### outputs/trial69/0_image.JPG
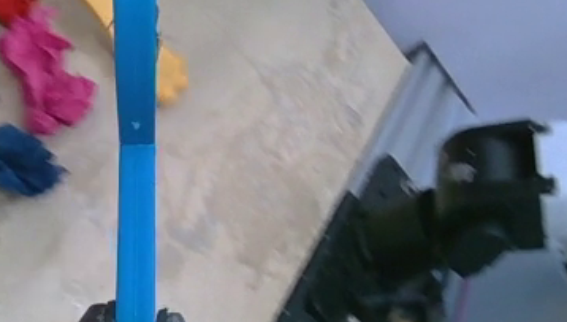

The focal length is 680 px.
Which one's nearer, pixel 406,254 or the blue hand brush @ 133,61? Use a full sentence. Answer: From the camera's viewpoint, the closer of pixel 406,254 and the blue hand brush @ 133,61 is the blue hand brush @ 133,61.
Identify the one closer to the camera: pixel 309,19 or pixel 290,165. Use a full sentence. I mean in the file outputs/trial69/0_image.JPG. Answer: Of the two, pixel 309,19 and pixel 290,165, the one nearest the camera is pixel 290,165.
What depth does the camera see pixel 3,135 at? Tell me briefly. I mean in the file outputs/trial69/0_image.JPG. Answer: The depth at pixel 3,135 is 13.6 inches.
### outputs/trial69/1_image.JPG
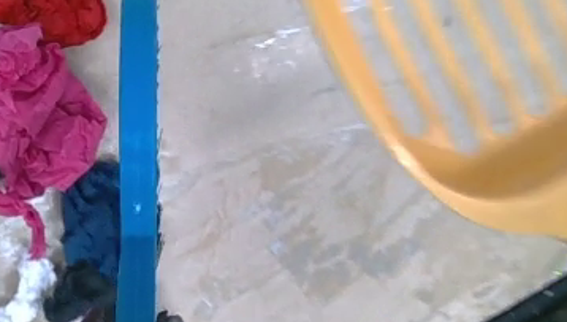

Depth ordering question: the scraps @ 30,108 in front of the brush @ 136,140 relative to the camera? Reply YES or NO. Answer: NO
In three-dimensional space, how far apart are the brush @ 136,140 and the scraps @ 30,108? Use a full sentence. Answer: The 3D distance between the brush @ 136,140 and the scraps @ 30,108 comes to 5.5 inches.
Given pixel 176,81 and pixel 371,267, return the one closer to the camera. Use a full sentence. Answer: In the depth comparison of pixel 176,81 and pixel 371,267, the closer one is pixel 176,81.
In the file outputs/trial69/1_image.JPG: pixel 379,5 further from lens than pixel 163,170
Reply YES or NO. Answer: NO
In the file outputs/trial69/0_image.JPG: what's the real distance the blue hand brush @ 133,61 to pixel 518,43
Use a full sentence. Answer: The estimated distance from pixel 518,43 to the blue hand brush @ 133,61 is 26.7 inches.
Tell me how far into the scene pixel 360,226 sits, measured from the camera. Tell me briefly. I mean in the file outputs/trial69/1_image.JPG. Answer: The camera is separated from pixel 360,226 by 15.1 inches.
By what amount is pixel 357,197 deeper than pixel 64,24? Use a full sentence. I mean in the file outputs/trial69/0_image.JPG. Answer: The difference in camera distance, pixel 357,197 minus pixel 64,24, is 6.1 inches.
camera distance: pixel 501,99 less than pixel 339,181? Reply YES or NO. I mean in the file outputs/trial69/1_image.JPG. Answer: YES
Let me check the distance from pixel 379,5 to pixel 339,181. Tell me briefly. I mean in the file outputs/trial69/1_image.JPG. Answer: The estimated distance from pixel 339,181 to pixel 379,5 is 7.5 inches.
